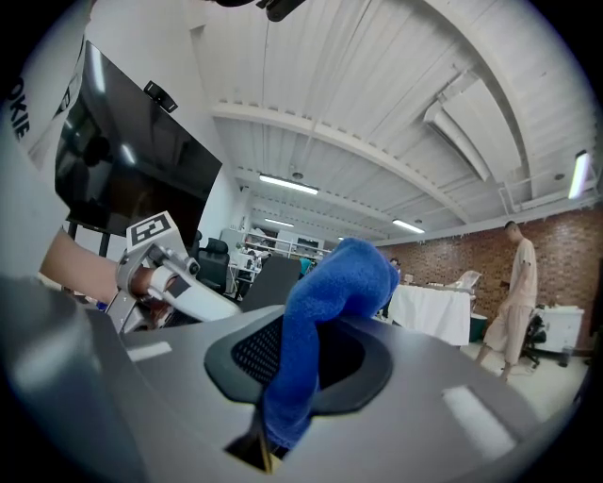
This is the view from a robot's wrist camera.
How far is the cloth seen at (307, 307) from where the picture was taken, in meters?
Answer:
0.07 meters
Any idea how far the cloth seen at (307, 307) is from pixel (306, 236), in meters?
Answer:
4.65 meters
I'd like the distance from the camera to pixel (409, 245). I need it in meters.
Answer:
4.23 meters
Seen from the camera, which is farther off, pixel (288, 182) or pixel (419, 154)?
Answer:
Pixel (288, 182)
